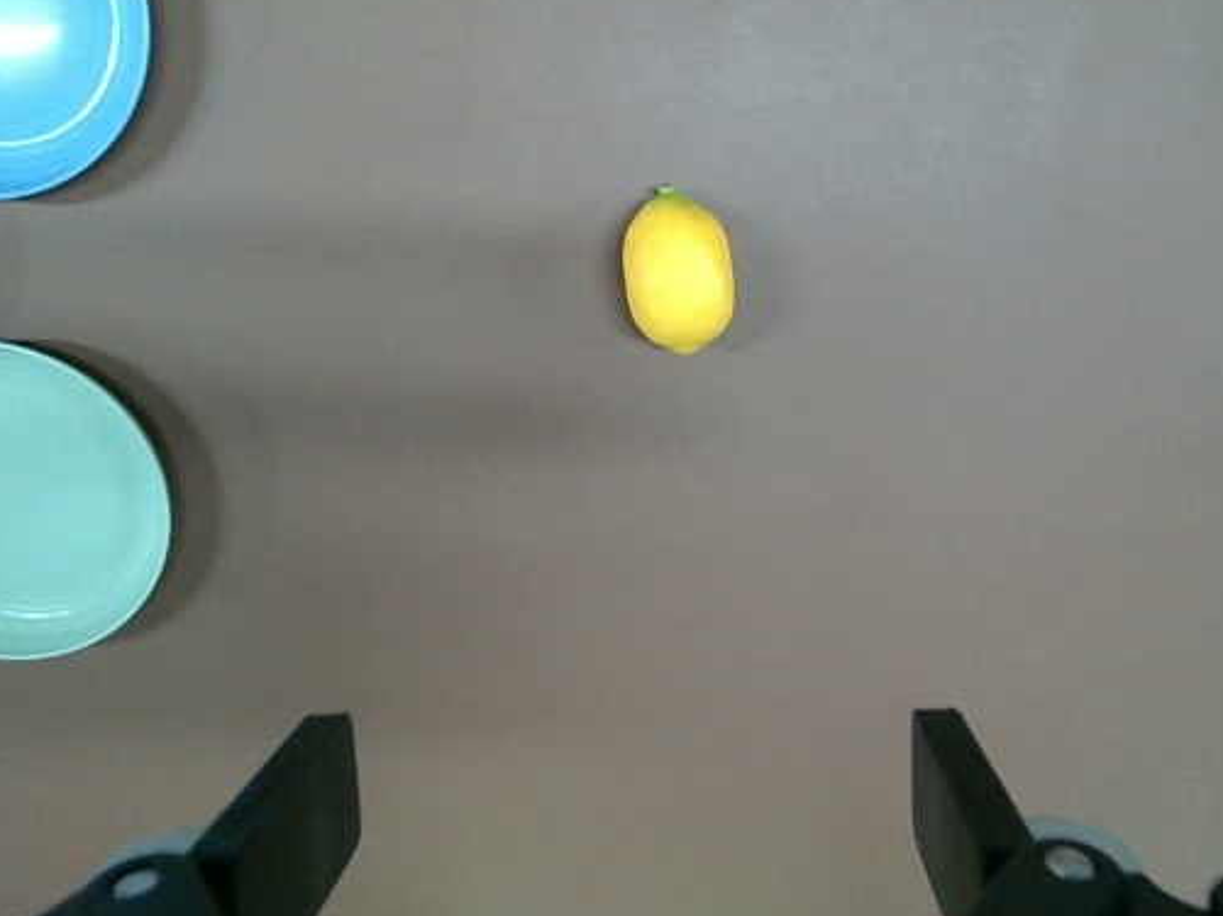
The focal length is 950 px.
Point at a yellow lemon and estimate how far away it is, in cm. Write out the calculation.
Location: (679, 274)
Edge pixels: (678, 194), (678, 352)
Size in the image = 352 - 194 = 158 px
True size ~ 8.6 cm
Depth = focal length * true size / size in the image = 950 * 8.6 / 158 = 51.7 cm
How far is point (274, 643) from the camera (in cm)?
59.6
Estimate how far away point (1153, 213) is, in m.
0.555
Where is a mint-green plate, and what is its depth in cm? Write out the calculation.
Location: (20, 497)
Edge pixels: (42, 352), (42, 658)
Size in the image = 658 - 352 = 306 px
True size ~ 19.0 cm
Depth = focal length * true size / size in the image = 950 * 19.0 / 306 = 59.0 cm
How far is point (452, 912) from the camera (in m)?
0.643
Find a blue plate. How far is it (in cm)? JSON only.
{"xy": [13, 13], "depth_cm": 50.4}
